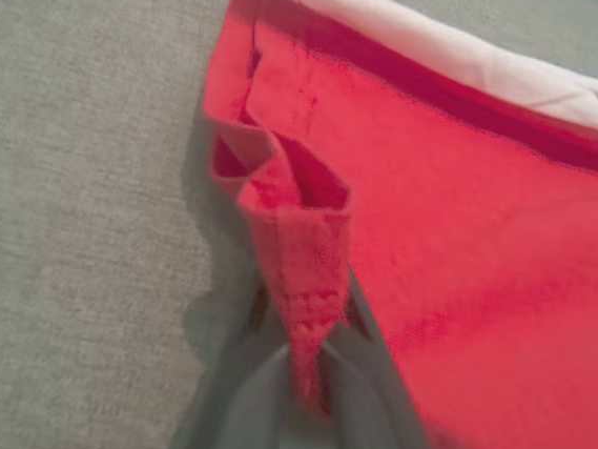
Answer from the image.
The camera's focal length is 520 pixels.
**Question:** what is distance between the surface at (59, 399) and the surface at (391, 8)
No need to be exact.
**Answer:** Roughly 5 inches.

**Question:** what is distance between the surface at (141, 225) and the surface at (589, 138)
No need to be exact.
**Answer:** Roughly 5 inches.

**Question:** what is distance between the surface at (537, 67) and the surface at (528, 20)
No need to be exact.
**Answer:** Roughly 4 inches.

